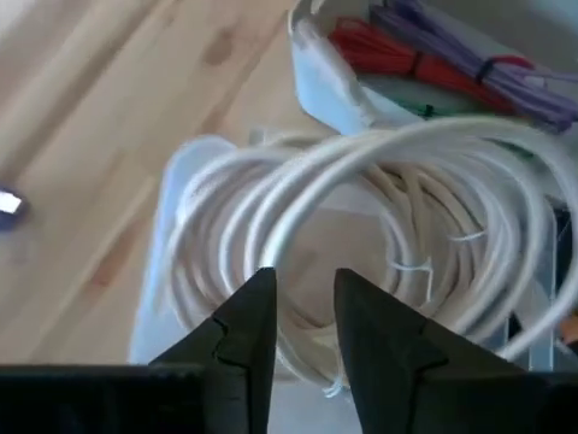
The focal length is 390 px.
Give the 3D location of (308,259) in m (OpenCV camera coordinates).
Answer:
(0.014, 0.030, 0.277)

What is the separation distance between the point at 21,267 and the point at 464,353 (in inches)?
11.86

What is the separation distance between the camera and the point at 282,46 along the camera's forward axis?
0.304 m

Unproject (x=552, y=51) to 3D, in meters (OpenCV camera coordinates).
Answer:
(0.186, -0.117, 0.286)

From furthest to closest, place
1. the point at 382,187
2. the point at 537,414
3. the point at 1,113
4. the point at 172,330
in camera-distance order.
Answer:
1. the point at 1,113
2. the point at 172,330
3. the point at 382,187
4. the point at 537,414

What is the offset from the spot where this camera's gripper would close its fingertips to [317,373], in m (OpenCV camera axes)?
(0.009, 0.053, 0.074)

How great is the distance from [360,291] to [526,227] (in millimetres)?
141

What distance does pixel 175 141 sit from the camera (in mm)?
288

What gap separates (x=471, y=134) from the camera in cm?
16.4

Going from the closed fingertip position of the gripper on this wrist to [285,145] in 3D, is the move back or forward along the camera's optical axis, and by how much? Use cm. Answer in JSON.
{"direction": "forward", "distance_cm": 7.1}

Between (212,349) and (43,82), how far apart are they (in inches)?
12.46

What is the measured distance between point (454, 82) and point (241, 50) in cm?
15.8

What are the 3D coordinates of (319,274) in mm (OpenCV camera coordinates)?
(21, 40, 275)

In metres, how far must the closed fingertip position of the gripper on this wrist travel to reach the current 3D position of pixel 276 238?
0.050

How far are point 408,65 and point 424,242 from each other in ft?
0.504

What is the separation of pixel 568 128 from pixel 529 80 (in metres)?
0.042

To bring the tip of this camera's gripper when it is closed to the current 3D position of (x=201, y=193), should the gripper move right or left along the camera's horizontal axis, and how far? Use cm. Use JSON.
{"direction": "left", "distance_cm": 4.4}

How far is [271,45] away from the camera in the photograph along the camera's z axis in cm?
30.4

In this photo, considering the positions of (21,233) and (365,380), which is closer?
(365,380)

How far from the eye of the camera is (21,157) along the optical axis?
280 mm

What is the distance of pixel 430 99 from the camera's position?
0.951 ft

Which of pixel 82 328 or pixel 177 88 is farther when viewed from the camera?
pixel 177 88

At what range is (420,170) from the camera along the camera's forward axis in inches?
7.49

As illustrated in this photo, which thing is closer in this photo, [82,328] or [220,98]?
[82,328]

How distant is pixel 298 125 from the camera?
0.964 ft

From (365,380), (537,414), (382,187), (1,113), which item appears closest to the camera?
(537,414)

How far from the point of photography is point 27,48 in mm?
294
